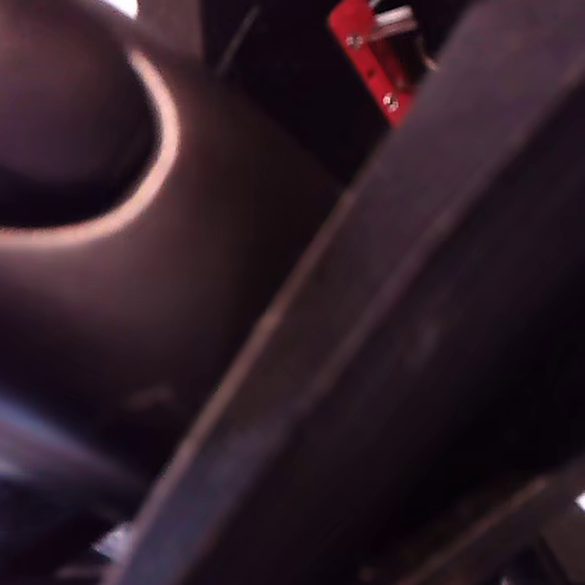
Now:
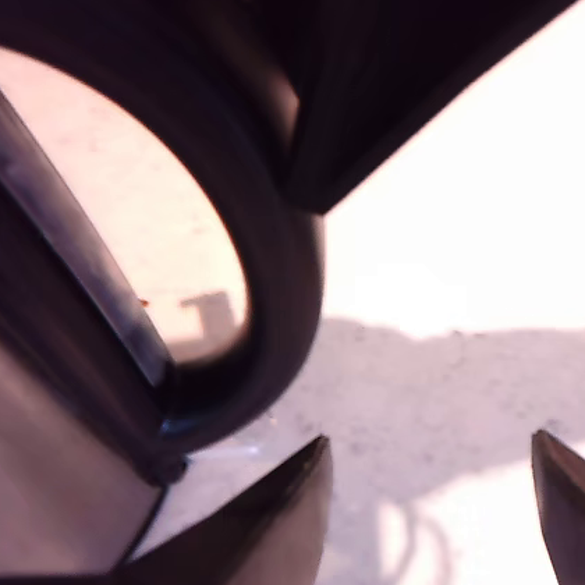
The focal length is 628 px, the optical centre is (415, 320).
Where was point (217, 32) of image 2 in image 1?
moved
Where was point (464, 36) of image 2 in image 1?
moved
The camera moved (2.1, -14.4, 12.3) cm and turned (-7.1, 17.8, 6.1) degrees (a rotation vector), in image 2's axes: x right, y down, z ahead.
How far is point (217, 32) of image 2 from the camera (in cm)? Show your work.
In image 1: it moved, so can't triangulate
Estimated depth ≈ 10.9 cm
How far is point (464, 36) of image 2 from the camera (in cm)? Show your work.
In image 1: it moved, so can't triangulate
Estimated depth ≈ 10.4 cm
